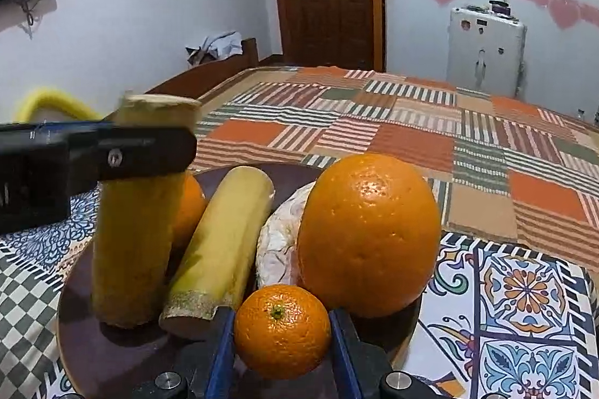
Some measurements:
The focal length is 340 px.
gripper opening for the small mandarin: 0.031 m
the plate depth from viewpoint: 0.138 m
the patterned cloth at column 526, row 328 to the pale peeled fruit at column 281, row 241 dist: 0.143 m
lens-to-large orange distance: 0.107 m
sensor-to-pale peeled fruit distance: 0.162 m
